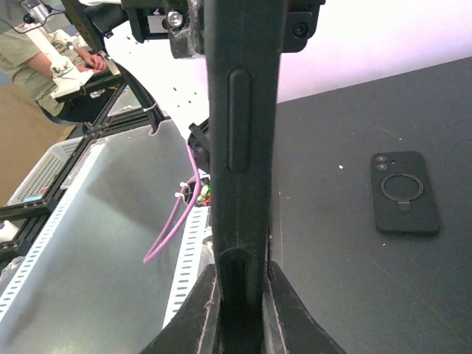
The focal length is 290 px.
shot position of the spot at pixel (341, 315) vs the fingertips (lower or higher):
lower
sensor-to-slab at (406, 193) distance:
16.0 inches
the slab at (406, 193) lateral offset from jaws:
right: 9.4 inches
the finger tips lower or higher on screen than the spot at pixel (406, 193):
lower
